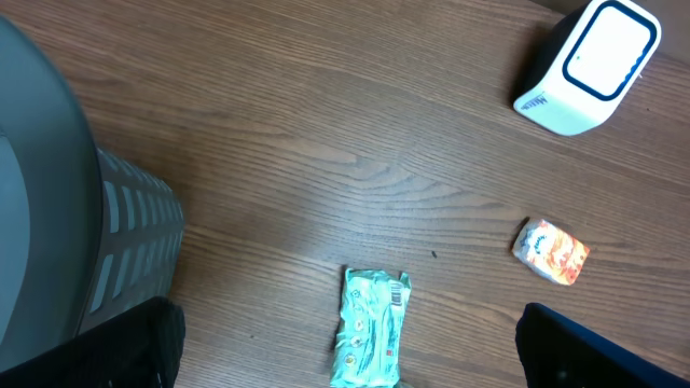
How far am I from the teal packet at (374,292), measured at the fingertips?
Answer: About 11.3 in.
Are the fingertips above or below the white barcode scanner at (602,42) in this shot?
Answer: Below.
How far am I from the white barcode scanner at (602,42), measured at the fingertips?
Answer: About 16.4 in.
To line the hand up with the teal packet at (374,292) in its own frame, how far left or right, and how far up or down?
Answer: Right by 1.2 in / down by 7.2 in.
